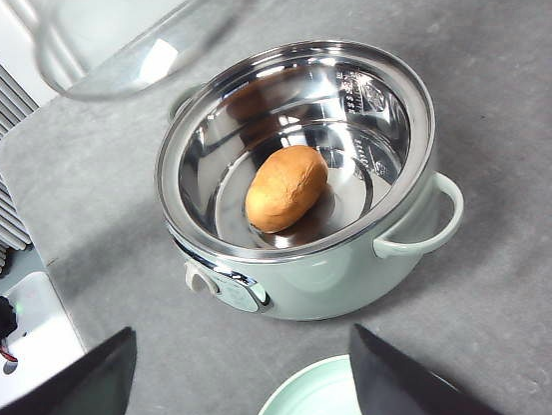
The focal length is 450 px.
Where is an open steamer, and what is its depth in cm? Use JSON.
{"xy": [311, 264], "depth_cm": 33.2}
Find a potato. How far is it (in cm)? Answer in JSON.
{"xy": [286, 187], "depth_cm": 40.2}
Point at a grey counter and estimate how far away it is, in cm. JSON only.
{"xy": [512, 115], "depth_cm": 48.0}
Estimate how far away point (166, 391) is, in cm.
44.8
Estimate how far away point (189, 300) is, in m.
0.493
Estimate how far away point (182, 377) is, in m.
0.450
